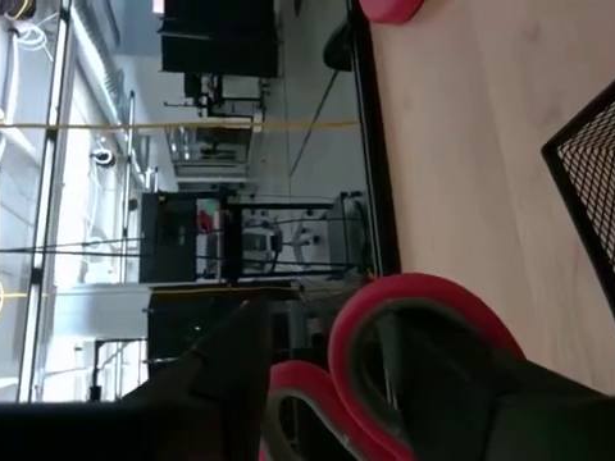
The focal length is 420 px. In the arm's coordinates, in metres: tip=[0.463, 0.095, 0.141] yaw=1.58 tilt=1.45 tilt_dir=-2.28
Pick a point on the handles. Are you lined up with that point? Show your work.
Handles: pixel (422, 288)
Spot straight below the gripper: right of the picture
Error right in the picture: about 0.028 m, ignoring height (the point only appears left of the landing spot because of the viewpoint)
Error up in the picture: about -0.001 m
Picture right, in the arm's axes = (cos(yaw), sin(yaw)) = (cos(1.58), sin(1.58)) = (-0.009, 1.000)
Picture up, in the arm's axes = (-sin(yaw), cos(yaw)) = (-1.000, -0.009)
Move = error right * picture right + error up * picture up = 0.028 * (-0.009, 1.000) + (-0.001) * (-1.000, -0.009) = (0.001, 0.028) m
New position = tip + move = (0.463, 0.095) + (0.001, 0.028) = (0.464, 0.123) m
Distance to move = sqrt(0.001^2 + 0.028^2) = 0.028 m
Lined up (within 0.02 m)? 0.028 >= 0.02, so no
